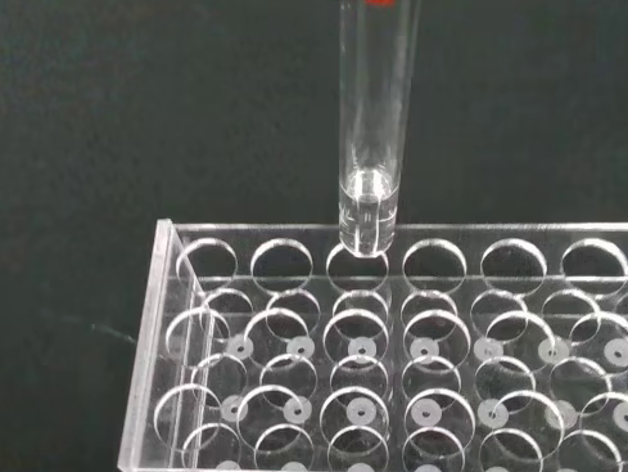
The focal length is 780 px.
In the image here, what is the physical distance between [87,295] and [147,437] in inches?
4.68

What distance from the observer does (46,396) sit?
30.5cm

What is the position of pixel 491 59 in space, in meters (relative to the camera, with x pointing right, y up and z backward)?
(0.084, 0.084, -0.379)

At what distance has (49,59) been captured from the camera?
0.40 meters

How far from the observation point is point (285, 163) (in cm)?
35.6

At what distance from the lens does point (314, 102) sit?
37.3cm

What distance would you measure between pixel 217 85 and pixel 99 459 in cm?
18.4

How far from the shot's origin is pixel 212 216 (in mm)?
344

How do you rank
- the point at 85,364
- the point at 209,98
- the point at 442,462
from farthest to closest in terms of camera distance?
the point at 209,98
the point at 85,364
the point at 442,462

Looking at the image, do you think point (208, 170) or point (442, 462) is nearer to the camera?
point (442, 462)

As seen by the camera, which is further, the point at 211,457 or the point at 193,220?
the point at 193,220

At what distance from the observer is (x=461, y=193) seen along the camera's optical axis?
341mm

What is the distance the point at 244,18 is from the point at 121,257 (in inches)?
5.73

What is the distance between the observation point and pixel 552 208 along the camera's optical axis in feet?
1.10

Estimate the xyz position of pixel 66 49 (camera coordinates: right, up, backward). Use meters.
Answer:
(-0.125, 0.094, -0.401)

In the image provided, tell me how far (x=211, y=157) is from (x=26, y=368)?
0.12m

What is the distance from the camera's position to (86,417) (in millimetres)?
300

